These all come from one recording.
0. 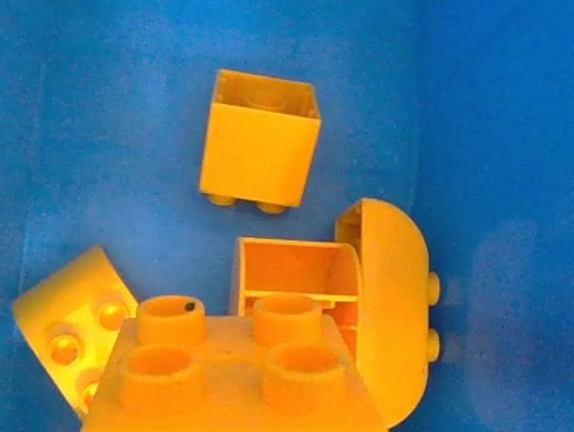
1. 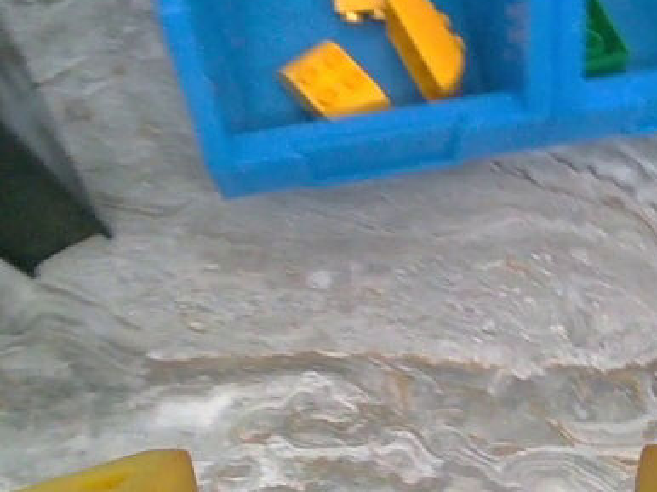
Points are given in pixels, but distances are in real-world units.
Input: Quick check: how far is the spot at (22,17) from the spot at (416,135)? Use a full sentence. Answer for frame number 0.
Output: In the real scene, the spot at (22,17) and the spot at (416,135) are separated by 13 centimetres, point to point.
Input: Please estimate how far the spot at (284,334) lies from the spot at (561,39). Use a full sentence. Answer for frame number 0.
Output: The distance of the spot at (284,334) from the spot at (561,39) is about 10 centimetres.
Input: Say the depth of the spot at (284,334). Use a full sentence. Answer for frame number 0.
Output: The spot at (284,334) lies at roughly 8 centimetres from the camera.
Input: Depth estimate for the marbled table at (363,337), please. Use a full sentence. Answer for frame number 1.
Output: The estimated depth of the marbled table at (363,337) from the camera is 31 centimetres.
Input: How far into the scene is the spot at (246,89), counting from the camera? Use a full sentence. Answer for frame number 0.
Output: The spot at (246,89) sits 19 centimetres from the camera.
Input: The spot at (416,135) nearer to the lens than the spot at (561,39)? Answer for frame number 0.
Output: No
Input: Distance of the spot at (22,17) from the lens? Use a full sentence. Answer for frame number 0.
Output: The spot at (22,17) is at a depth of 16 centimetres.
